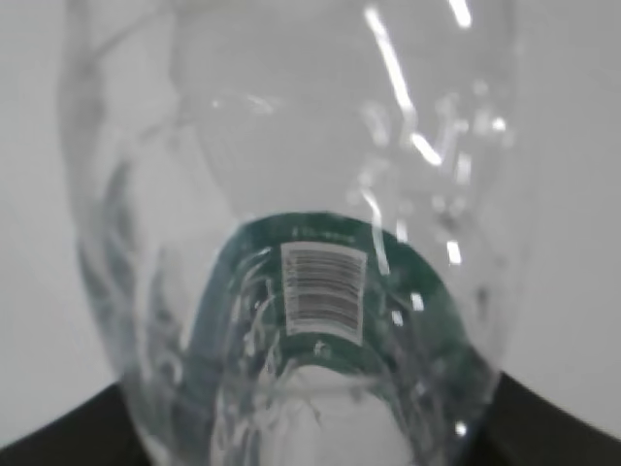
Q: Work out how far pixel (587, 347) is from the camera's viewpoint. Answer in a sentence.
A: Judging by eye, pixel (587, 347) is 26.1 cm from the camera.
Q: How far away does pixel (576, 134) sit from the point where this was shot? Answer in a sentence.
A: In this image, the depth of pixel (576, 134) is roughly 27.7 cm.
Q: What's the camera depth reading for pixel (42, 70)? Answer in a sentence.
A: The depth of pixel (42, 70) is 34.3 cm.
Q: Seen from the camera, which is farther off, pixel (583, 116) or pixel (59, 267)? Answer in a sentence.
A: Of pixel (583, 116) and pixel (59, 267), the more remote from the camera is pixel (59, 267).
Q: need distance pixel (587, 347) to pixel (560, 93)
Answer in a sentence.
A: Pixel (560, 93) lies at a distance from pixel (587, 347) of about 14.5 cm.
